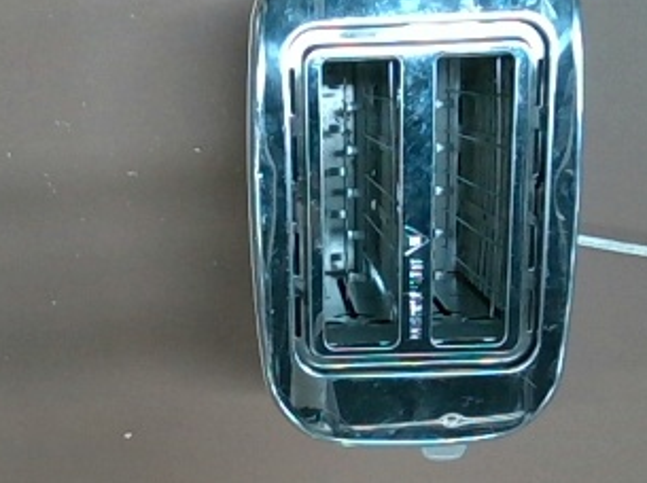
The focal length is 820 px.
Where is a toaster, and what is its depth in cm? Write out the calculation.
Location: (421, 217)
Endpoints: (250, 199), (580, 185)
Apparent size = sqrt((580 - 250)**2 + (199 - 185)**2) = 330 px
Real size ~ 15.7 cm
Depth = focal length * real size / apparent size = 820 * 15.7 / 330 = 39.0 cm
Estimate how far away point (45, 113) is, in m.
0.563
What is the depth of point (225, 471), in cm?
61.9
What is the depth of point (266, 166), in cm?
38.8
